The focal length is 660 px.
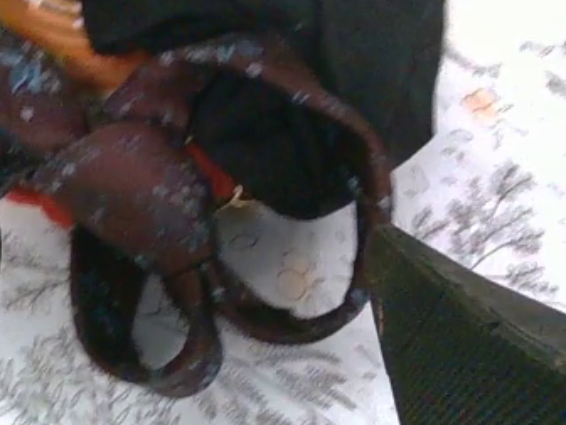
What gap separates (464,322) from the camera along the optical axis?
10.5cm

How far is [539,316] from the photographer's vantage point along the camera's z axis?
0.332ft

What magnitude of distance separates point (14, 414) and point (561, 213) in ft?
0.637

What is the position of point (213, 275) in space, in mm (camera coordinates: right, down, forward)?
(-18, 16, 169)

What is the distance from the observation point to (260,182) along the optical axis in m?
0.192

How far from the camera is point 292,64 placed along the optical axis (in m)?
0.173

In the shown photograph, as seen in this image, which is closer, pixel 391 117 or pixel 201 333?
pixel 201 333

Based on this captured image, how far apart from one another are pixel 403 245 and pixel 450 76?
138 millimetres

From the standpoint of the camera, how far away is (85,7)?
0.183 meters

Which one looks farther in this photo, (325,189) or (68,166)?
(325,189)

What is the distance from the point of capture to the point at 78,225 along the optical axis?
180 mm

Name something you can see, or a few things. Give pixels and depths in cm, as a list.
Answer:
- floral mat (172, 424): 20.0 cm
- dark brown patterned strap (138, 188): 16.4 cm

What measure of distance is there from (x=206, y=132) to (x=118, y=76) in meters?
0.036

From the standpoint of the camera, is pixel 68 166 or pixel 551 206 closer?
pixel 68 166

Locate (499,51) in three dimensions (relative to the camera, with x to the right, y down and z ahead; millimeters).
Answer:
(81, -62, 258)

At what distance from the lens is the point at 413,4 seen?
0.198 meters

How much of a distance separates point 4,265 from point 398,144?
0.131 m

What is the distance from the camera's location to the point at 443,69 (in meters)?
0.254
